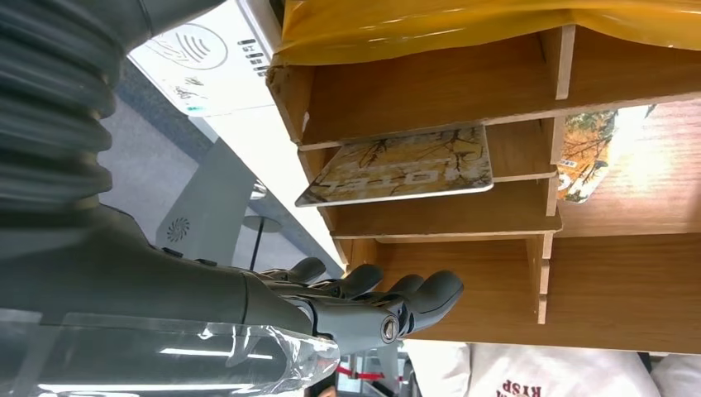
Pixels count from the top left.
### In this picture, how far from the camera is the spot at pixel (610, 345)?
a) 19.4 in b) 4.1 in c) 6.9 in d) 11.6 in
c)

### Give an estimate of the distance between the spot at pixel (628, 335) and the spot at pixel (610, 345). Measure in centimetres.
1.0 cm

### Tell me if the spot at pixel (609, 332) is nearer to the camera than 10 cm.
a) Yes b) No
b)

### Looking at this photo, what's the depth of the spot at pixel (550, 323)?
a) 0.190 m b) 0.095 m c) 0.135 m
a)

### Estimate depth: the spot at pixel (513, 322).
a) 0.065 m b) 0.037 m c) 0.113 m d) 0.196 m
d)

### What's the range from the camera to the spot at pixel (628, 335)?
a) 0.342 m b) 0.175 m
b)

